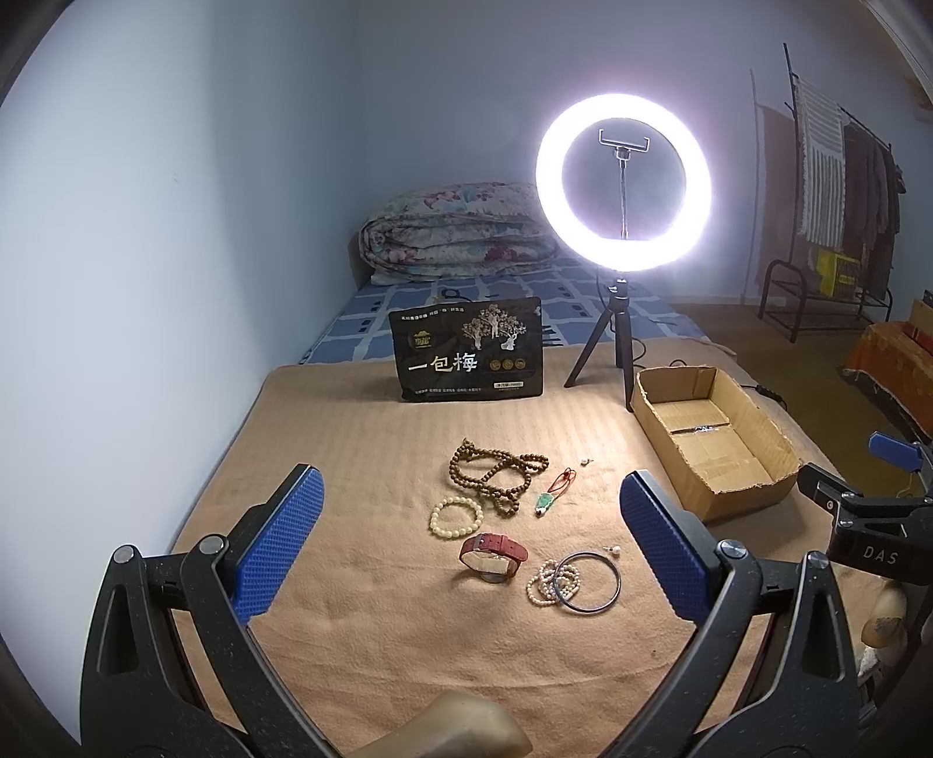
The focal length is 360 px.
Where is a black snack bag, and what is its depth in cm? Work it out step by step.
Position in the image: (455, 351)
Edges: (395, 354), (541, 347)
Apparent size = √((541 − 395)² + (354 − 347)²) = 146 px
Real size ≈ 23.5 cm
Depth = focal length × real size / apparent size = 360 × 23.5 / 146 = 57.9 cm
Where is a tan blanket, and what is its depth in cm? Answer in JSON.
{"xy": [377, 620], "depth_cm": 27.5}
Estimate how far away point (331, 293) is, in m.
1.030
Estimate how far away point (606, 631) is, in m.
0.245
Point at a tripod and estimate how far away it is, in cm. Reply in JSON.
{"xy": [617, 309], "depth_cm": 52.5}
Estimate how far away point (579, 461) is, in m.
0.450
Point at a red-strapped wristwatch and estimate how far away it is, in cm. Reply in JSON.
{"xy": [494, 556], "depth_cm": 31.2}
